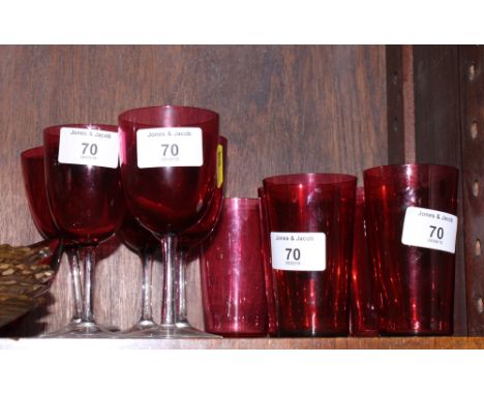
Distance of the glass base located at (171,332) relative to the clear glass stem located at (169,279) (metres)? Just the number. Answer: 0.038
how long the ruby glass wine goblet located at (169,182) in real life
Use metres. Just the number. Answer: 0.135
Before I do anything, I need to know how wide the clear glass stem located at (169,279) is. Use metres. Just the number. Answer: 0.007
